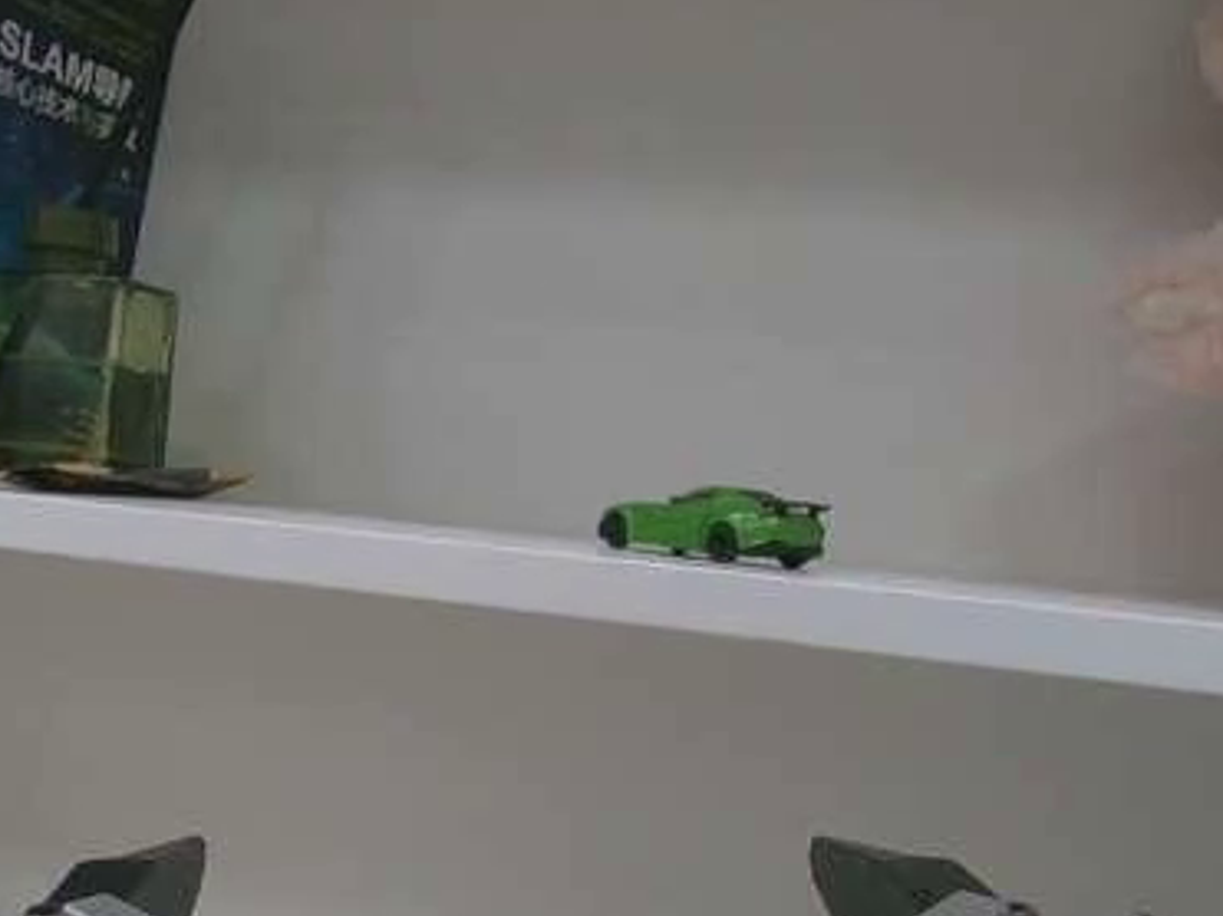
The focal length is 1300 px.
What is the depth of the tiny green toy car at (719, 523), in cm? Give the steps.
Actual size ≈ 7.5 cm
Opposite edges: (605, 513), (825, 533)
Size in the image = √((825 - 605)² + (533 - 513)²) = 221 px
Depth = focal length · actual size / size in the image = 1300 · 7.5 / 221 = 44.1 cm
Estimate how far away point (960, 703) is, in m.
0.567
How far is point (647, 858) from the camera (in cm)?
60.6
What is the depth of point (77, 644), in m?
0.682
